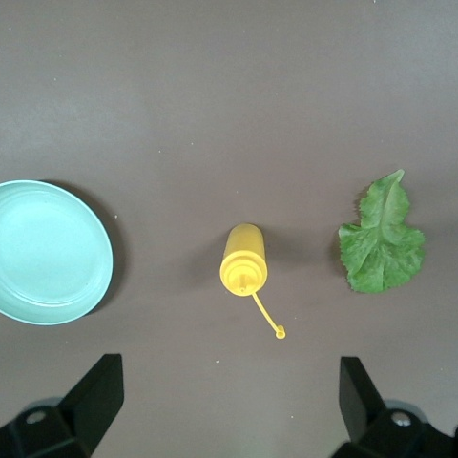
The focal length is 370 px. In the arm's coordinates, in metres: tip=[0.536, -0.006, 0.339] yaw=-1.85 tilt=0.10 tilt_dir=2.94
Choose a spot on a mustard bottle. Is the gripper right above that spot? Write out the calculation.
Mustard bottle: pixel (242, 260)
Spot straight below the gripper: (246, 221)
Error right in the image ~ -0.001 m
Error up in the image ~ -0.012 m
Image right, in the arm's axes = (cos(yaw), sin(yaw)) = (cos(-1.85), sin(-1.85)) = (-0.276, -0.961)
Image up, in the arm's axes = (-sin(yaw), cos(yaw)) = (0.961, -0.276)
Move = error right * image right + error up * image up = -0.001 * (-0.276, -0.961) + (-0.012) * (0.961, -0.276) = (-0.011, 0.004) m
New position = tip + move = (0.536, -0.006) + (-0.011, 0.004) = (0.525, -0.002) m
Length of the move = sqrt((-0.011)**2 + 0.004**2) = 0.012 m
Lined up (within 0.02 m)? 0.012 < 0.02, so yes
